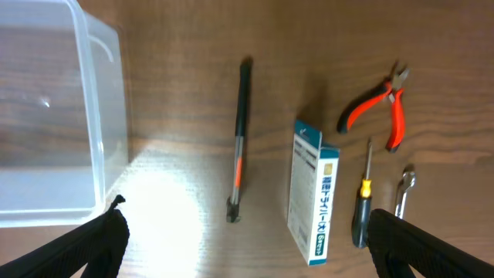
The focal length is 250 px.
[request] Looking at this wrist camera image, in which direction, left or right, would the box located at [316, 155] have to be shifted to sit in line with the gripper?
A) right
B) left
[reply] B
[request] Toward which side of the frame must the box located at [316, 155] be moved to get to the container located at [64, 159]? Pick left or right.
A) left
B) right
[reply] A
[request] Determine whether a 20cm forward translation of the gripper leaves the fingertips short of the point level with the box located at [316, 155].
A) No
B) Yes
[reply] A
